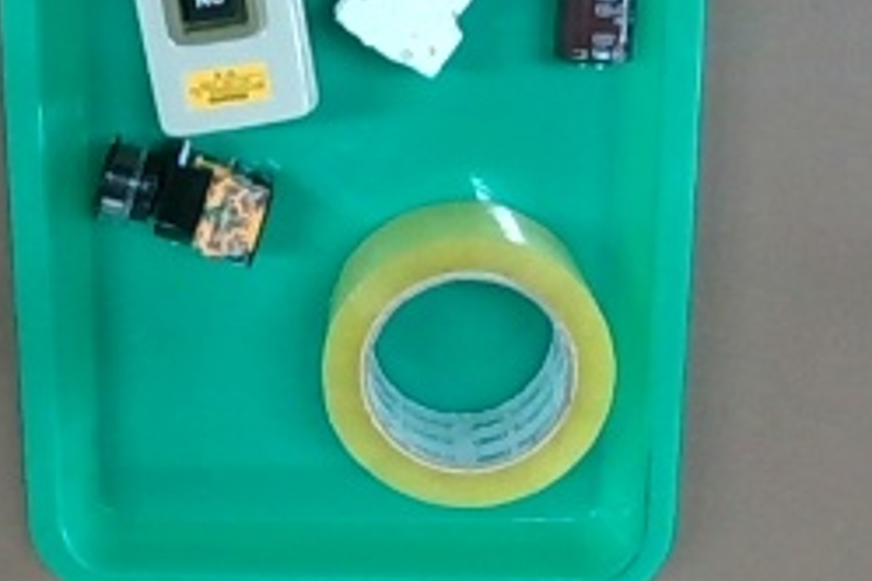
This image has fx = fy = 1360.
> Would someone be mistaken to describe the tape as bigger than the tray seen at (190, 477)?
yes
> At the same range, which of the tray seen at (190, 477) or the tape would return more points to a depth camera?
the tray
